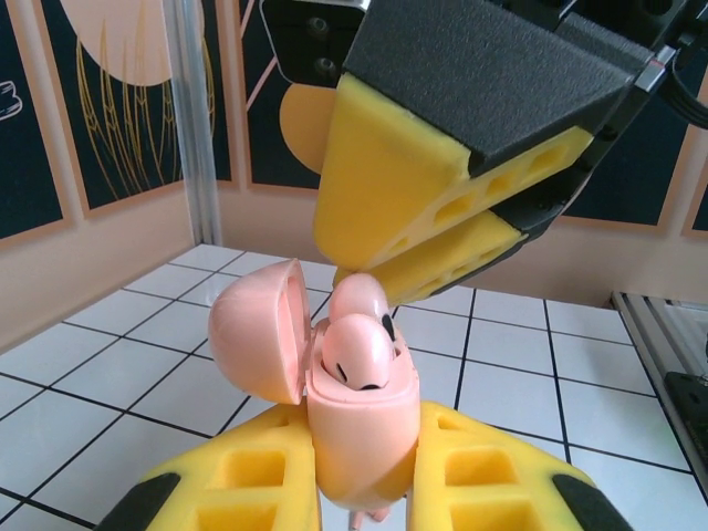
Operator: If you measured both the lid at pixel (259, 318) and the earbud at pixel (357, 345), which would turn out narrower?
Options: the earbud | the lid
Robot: the earbud
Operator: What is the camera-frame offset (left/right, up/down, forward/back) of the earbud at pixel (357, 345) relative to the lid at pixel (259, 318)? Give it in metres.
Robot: right: 0.016 meters, down: 0.005 meters, forward: 0.002 meters
